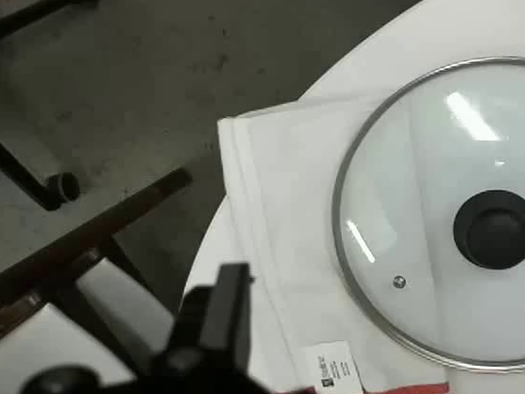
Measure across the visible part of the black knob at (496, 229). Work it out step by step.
Physical size ≈ 5.5 cm
Edge pixels: (496, 190), (496, 268)
Size in the image = 268 - 190 = 78 px
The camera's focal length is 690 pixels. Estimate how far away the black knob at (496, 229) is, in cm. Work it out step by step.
Depth = focal length · physical size / size in the image = 690 · 5.5 / 78 = 48.7 cm
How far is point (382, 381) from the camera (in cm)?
57.7
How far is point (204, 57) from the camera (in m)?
1.364
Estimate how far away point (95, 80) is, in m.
1.433
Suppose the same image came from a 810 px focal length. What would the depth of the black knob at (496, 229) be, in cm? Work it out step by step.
Depth = focal length · physical size / size in the image = 810 · 5.5 / 78 = 57.1 cm
